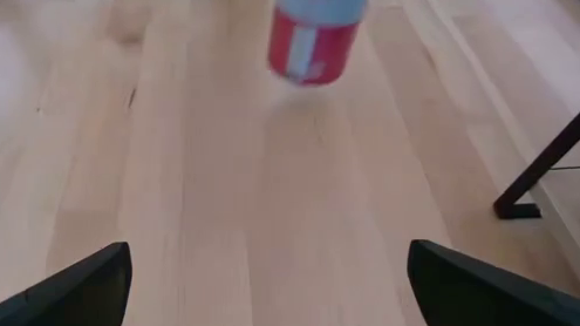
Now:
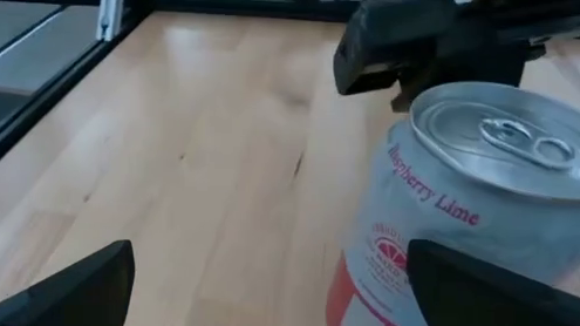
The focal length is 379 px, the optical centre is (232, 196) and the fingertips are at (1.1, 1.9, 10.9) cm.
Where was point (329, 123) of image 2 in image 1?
[159, 54]
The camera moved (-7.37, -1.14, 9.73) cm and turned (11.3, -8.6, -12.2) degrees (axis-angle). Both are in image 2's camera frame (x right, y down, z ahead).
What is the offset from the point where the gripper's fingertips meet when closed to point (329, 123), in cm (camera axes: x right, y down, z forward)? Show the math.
Same point in image 1: (159, 54)
Lens distortion: small
Corrected for the turn = (159, 54) rotated by (-11.3, 8.6, 12.2) degrees = (241, 130)
Shift in x = 241 - 329 = -88 px
Pixels from centre = 241 - 232 = 9 px
Depth = (focal length * move right - pixels from centre * move ahead) / shift = (379 * (-7.37) - 9 * 9.73) / (-88) = (-2793.23 - 87.57) / (-88) = -2880.8 / (-88) = 32.7 cm
Right of the camera = (x - centre x) * depth / focal length = (329 - 232) * 32.7 / 379 = 8.4 cm
Down from the camera = (y - centre y) * depth / focal length = (123 - 196) * 32.7 / 379 = -6.3 cm
Offset = (right, down, depth) - fingertips = (8.4, -6.3, 32.7) - (1.1, 1.9, 10.9) = (7.3, -8.2, 21.8) cm
Would the fingertips close on that exact spot? no
